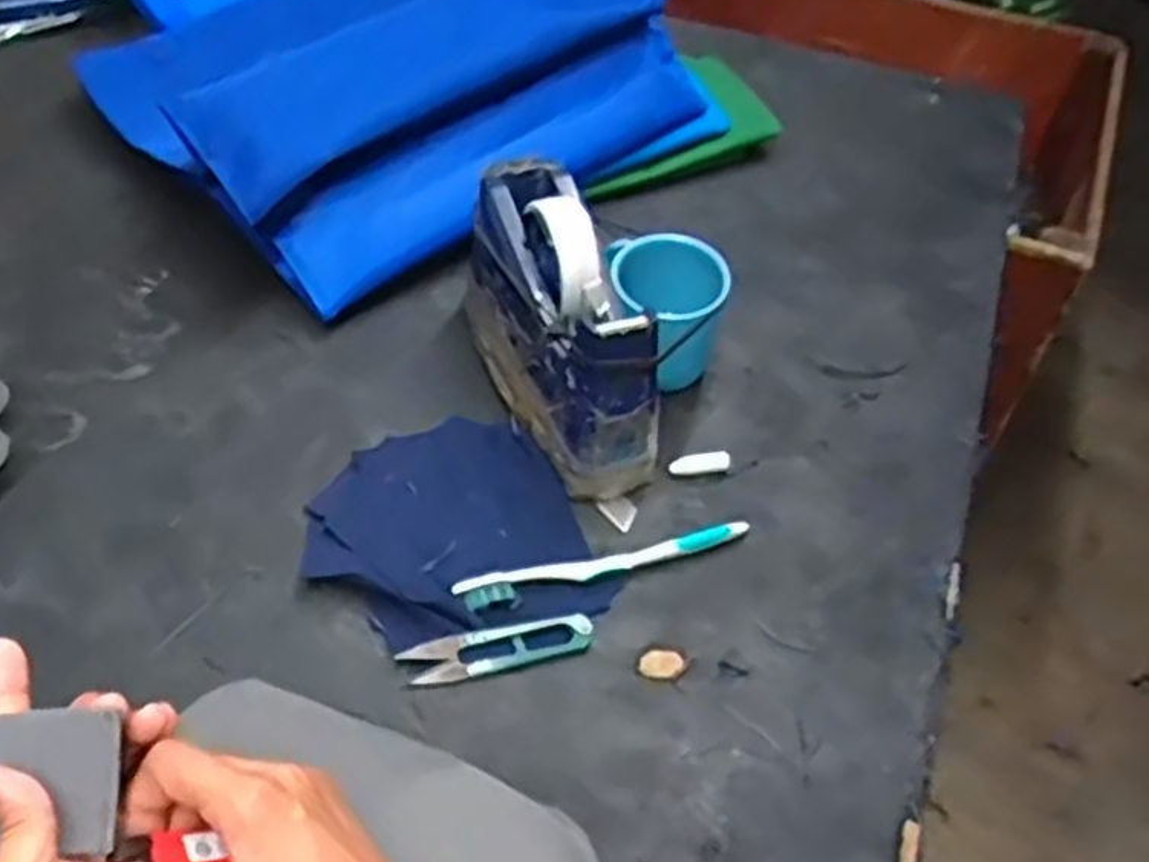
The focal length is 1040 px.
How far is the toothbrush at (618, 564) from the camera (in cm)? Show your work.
Edges: (460, 597), (749, 530)
Real size parallel to the image plane: about 16.9 cm
Apparent size = sqrt((749 - 460)^2 + (597 - 530)^2) = 297 px
Distance from the camera = focal length * real size / apparent size = 1040 * 16.9 / 297 = 59.2 cm
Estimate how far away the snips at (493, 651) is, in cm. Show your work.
Edges: (399, 664), (592, 623)
Real size parallel to the image plane: about 10.5 cm
Apparent size = sqrt((592 - 399)^2 + (664 - 623)^2) = 197 px
Distance from the camera = focal length * real size / apparent size = 1040 * 10.5 / 197 = 55.4 cm
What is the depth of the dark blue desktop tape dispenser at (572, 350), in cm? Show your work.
Edges: (481, 182), (652, 480)
Real size parallel to the image plane: about 21.5 cm
Apparent size = sqrt((652 - 481)^2 + (480 - 182)^2) = 344 px
Distance from the camera = focal length * real size / apparent size = 1040 * 21.5 / 344 = 65.0 cm
